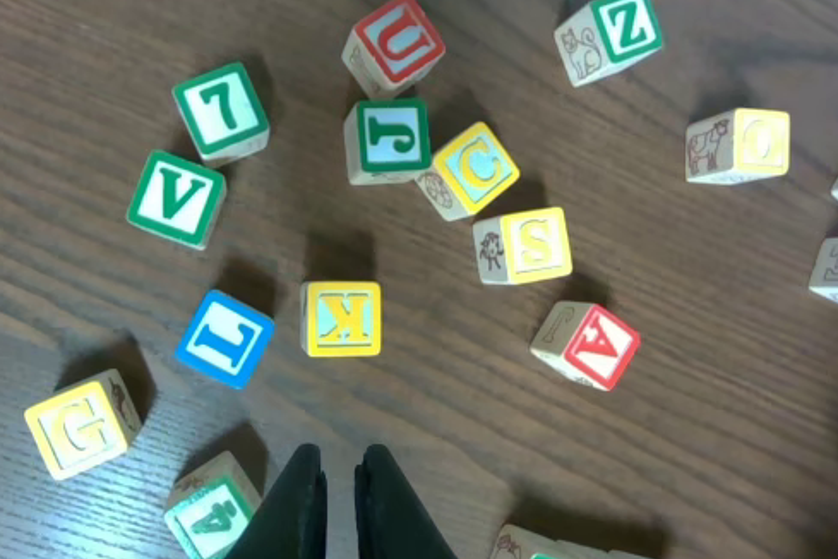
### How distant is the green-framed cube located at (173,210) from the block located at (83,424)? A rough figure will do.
roughly 88 millimeters

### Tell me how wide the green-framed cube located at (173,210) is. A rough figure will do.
roughly 31 millimeters

